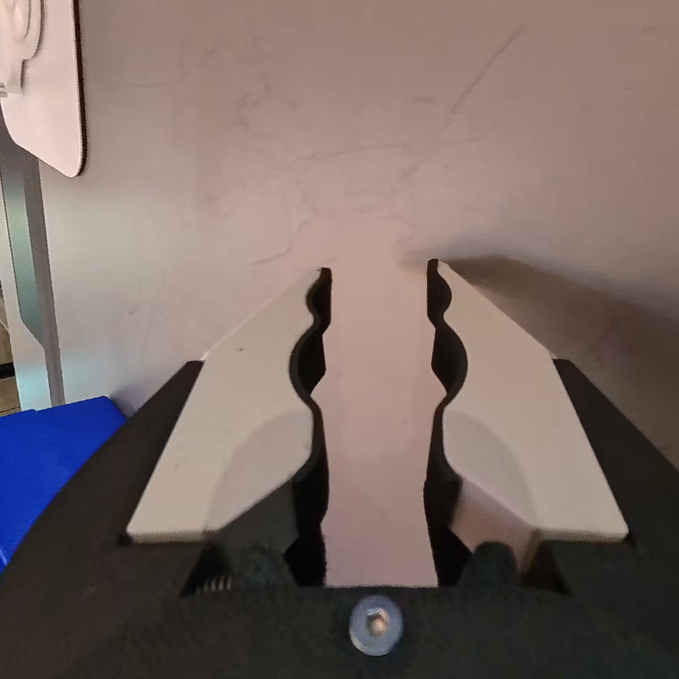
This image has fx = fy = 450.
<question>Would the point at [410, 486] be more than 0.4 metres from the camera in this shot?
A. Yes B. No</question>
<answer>B</answer>
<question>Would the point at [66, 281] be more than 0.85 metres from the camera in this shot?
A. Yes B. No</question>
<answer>B</answer>
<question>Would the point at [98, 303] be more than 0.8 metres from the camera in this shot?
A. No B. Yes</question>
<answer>A</answer>
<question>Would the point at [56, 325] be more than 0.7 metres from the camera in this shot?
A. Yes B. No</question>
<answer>B</answer>
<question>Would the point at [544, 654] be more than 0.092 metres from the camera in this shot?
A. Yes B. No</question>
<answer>B</answer>
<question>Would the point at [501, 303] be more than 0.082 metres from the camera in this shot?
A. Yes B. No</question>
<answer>A</answer>
